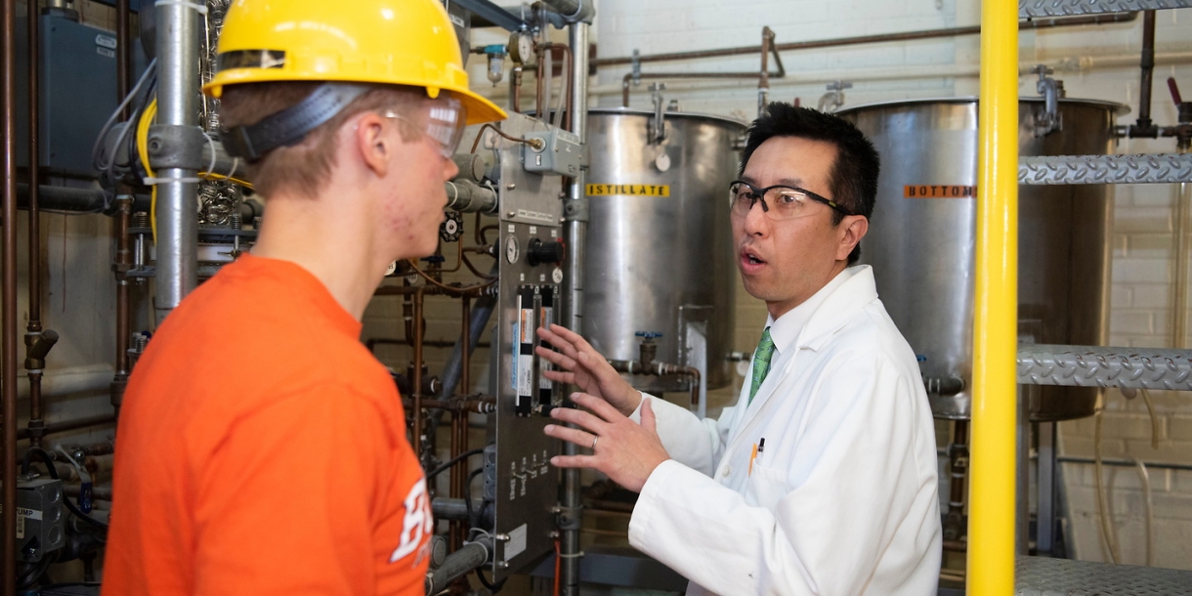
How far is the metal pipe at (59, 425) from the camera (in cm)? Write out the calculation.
Edges: (17, 434), (115, 417)
Physical span ≈ 28.9 cm
Span in pixels = sqrt((115 - 17)^2 + (434 - 417)^2) = 99 px
Focal length ≈ 870 px
Distance from the camera = focal length * physical span / span in pixels = 870 * 28.9 / 99 = 254.0 cm
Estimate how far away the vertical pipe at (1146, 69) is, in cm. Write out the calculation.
Edges: (1150, 9), (1143, 130)
Physical span ≈ 37.7 cm
Span in pixels = sqrt((1150 - 1143)^2 + (130 - 9)^2) = 121 px
Distance from the camera = focal length * physical span / span in pixels = 870 * 37.7 / 121 = 271.1 cm
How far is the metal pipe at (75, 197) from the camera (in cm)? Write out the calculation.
Edges: (16, 195), (149, 205)
Physical span ≈ 35.3 cm
Span in pixels = sqrt((149 - 16)^2 + (205 - 195)^2) = 133 px
Distance from the camera = focal length * physical span / span in pixels = 870 * 35.3 / 133 = 230.9 cm
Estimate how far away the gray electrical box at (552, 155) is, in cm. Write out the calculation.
Edges: (522, 153), (582, 153)
Physical span ≈ 14.5 cm
Span in pixels = 582 - 522 = 60 px
Distance from the camera = focal length * physical span / span in pixels = 870 * 14.5 / 60 = 210.2 cm
